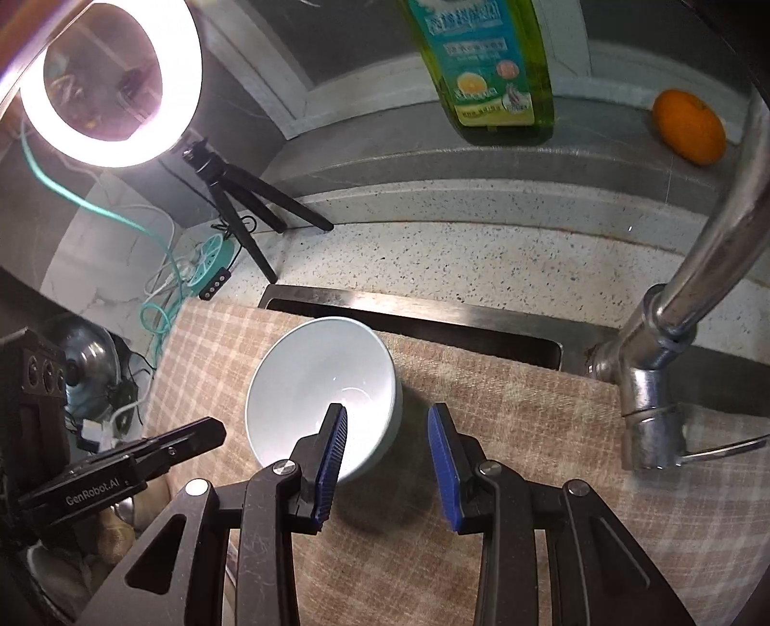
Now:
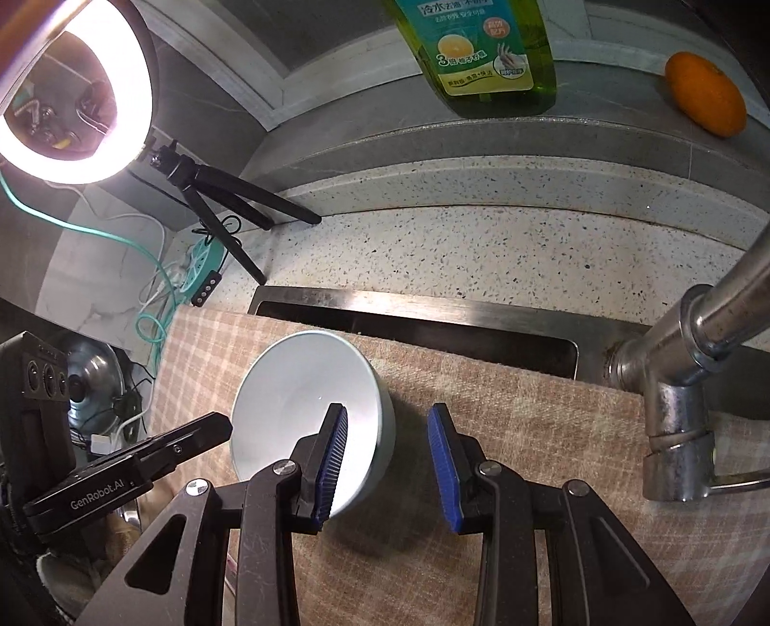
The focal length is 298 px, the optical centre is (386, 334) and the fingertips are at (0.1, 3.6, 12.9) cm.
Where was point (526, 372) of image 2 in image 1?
[517, 363]
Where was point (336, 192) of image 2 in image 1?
[350, 202]
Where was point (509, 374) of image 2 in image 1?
[501, 364]
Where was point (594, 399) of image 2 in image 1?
[575, 386]
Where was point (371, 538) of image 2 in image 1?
[371, 513]
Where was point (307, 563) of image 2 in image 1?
[306, 543]
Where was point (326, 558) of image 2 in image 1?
[326, 536]
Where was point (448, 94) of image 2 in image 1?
[461, 123]
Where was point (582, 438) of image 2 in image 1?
[565, 420]
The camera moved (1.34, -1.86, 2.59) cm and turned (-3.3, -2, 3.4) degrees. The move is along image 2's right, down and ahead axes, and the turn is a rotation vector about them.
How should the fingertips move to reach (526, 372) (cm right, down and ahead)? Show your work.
In image 1: (517, 363)
Lens distortion: small
Without the rotation = (517, 363) rotated by (3.3, 2, -3.4) degrees = (530, 338)
Shift in y = 338 - 372 = -34 px
Pixels from centre = 338 - 334 = 4 px
Depth = (focal length × move down - pixels from centre × move ahead) / shift = (298 × (-1.86) - 4 × 2.59) / (-34) = (-554.28 - 10.36) / (-34) = -564.64 / (-34) = 16.6 cm
Right of the camera ≈ 8.5 cm
Down from the camera ≈ 2.3 cm
From the fingertips = (right, down, depth) - fingertips = (8.5, 2.3, 16.6) - (0.1, 3.6, 12.9) = (8.4, -1.3, 3.7) cm
Between the fingers? no
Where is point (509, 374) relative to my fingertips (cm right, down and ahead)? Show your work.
In image 1: (501, 364)
Lens distortion: small
Without the rotation = (501, 364) rotated by (3.3, 2, -3.4) degrees = (514, 340)
Shift in y = 340 - 374 = -34 px
Pixels from centre = 340 - 334 = 6 px
Depth = (focal length × move down - pixels from centre × move ahead) / shift = (298 × (-1.86) - 6 × 2.59) / (-34) = (-554.28 - 15.54) / (-34) = -569.82 / (-34) = 16.8 cm
Right of the camera ≈ 7.4 cm
Down from the camera ≈ 2.4 cm
From the fingertips = (right, down, depth) - fingertips = (7.4, 2.4, 16.8) - (0.1, 3.6, 12.9) = (7.3, -1.2, 3.9) cm
Between the fingers? no
